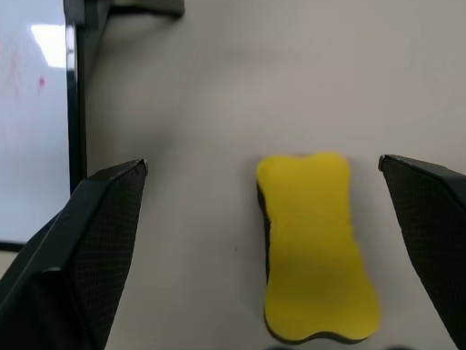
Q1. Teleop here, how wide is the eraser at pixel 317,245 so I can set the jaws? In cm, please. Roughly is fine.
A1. I'd put it at 4 centimeters.

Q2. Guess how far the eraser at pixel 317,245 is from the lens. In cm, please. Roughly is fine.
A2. Roughly 14 centimeters from the viewpoint.

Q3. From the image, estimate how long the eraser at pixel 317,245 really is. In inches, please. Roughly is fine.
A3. 3 inches, roughly.

